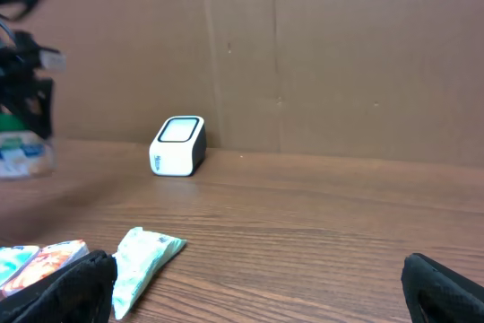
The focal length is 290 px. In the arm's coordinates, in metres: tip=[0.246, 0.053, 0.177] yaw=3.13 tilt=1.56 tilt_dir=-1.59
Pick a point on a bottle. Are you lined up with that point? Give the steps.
Bottle: at (16, 154)
Where the gripper would land if lowered straight down: below the image
Gap right in the image ~ -0.325 m
Gap up in the image ~ 0.268 m
Image right, in the arm's axes = (cos(yaw), sin(yaw)) = (cos(3.13), sin(3.13)) = (-1.000, 0.012)
Image up, in the arm's axes = (-sin(yaw), cos(yaw)) = (-0.012, -1.000)
Move = gap right * image right + gap up * image up = -0.325 * (-1.000, 0.012) + 0.268 * (-0.012, -1.000) = (0.322, -0.272) m
New position = tip + move = (0.246, 0.053) + (0.322, -0.272) = (0.568, -0.219) m
Distance to move = sqrt(0.322**2 + (-0.272)**2) = 0.422 m
Lined up (within 0.02 m)? 0.422 >= 0.02, so no
